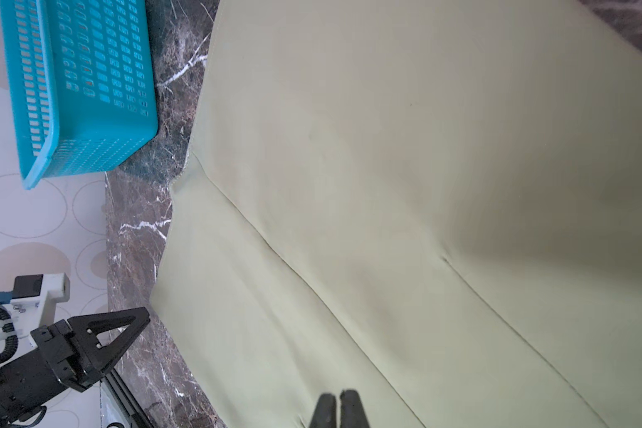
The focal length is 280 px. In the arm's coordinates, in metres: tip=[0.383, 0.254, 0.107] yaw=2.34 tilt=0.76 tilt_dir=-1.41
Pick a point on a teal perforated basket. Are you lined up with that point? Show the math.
Teal perforated basket: at (78, 86)
Going straight down, the gripper lands at: (429, 329)
Error right in the image: about -0.326 m
Error up in the image: about 0.189 m
Image right, in the arm's axes = (cos(yaw), sin(yaw)) = (cos(2.34), sin(2.34)) = (-0.696, 0.718)
Image up, in the arm's axes = (-sin(yaw), cos(yaw)) = (-0.718, -0.696)
Move = error right * image right + error up * image up = -0.326 * (-0.696, 0.718) + 0.189 * (-0.718, -0.696) = (0.091, -0.366) m
Goal = tip + move = (0.383, 0.254) + (0.091, -0.366) = (0.474, -0.112) m
Distance to move = sqrt(0.091^2 + (-0.366)^2) = 0.377 m
Lined up (within 0.02 m)? 0.377 >= 0.02, so no
